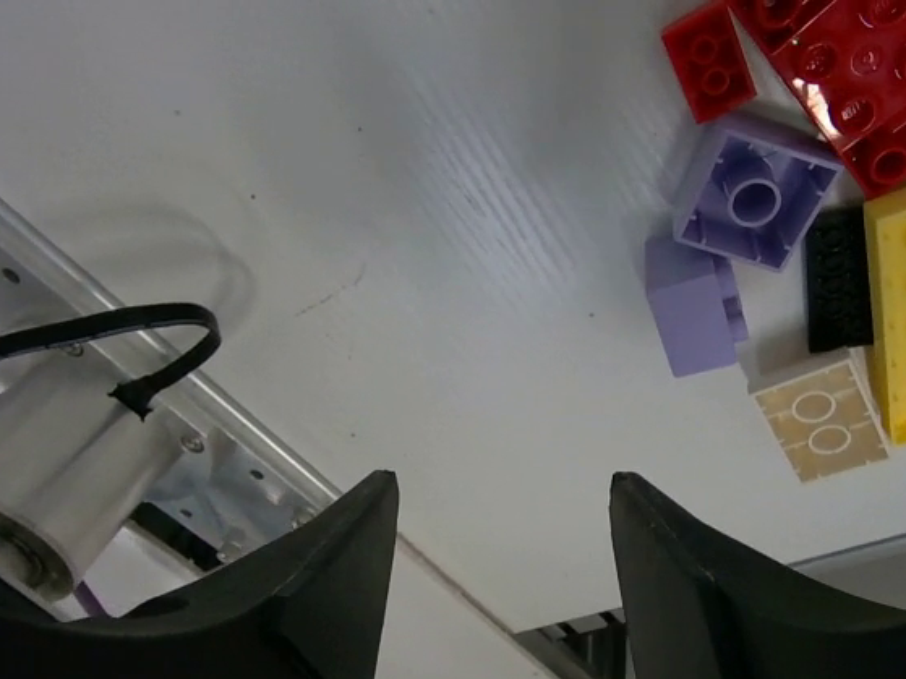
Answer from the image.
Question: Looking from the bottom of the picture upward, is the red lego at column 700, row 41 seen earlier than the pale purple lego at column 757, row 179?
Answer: no

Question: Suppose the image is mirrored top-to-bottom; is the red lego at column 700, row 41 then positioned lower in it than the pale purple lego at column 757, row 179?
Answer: yes

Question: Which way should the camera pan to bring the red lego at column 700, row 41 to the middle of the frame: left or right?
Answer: right

